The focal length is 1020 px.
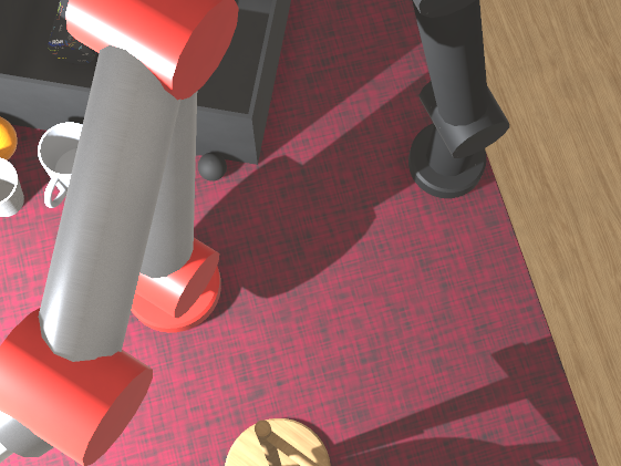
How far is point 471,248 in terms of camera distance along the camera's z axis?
151.2cm

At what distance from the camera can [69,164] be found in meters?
1.55

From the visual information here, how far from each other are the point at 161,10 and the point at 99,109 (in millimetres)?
104

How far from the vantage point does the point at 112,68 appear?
897mm

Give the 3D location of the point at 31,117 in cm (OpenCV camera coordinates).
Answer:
(-40.9, -17.0, 152.9)

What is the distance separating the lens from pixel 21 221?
1.52 m

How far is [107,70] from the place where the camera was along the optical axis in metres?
0.90

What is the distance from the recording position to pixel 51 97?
1443 mm

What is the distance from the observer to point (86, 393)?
0.90 m

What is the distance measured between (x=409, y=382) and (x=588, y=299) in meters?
1.12

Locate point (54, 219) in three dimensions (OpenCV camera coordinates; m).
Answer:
(-0.374, -0.020, 1.525)

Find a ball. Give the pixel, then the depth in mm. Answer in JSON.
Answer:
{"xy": [211, 166], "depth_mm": 1506}

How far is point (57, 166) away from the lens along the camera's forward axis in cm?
154.6
